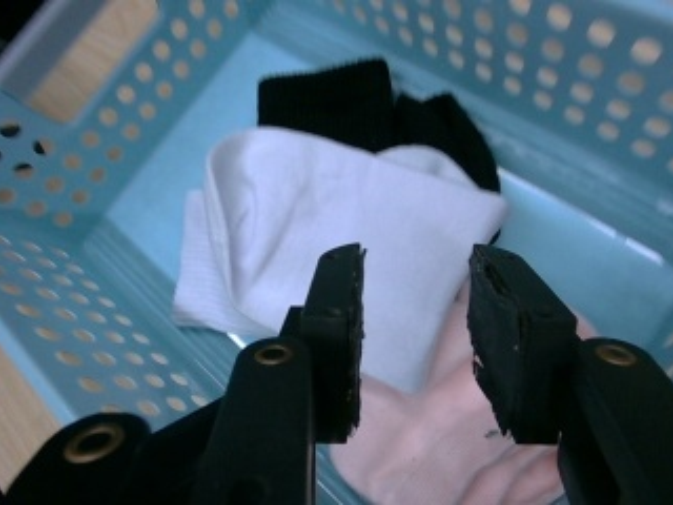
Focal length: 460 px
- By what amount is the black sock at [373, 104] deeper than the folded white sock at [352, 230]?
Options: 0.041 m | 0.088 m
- 0.041 m
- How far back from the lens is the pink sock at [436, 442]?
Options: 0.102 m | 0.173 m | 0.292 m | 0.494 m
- 0.173 m
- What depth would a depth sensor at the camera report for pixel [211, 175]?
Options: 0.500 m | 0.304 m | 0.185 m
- 0.185 m
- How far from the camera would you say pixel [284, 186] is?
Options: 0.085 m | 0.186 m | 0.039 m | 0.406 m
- 0.186 m
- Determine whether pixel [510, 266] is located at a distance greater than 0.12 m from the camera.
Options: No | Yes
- No
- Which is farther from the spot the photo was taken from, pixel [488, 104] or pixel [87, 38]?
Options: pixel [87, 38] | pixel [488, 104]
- pixel [87, 38]
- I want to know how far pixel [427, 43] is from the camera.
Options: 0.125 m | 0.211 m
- 0.211 m
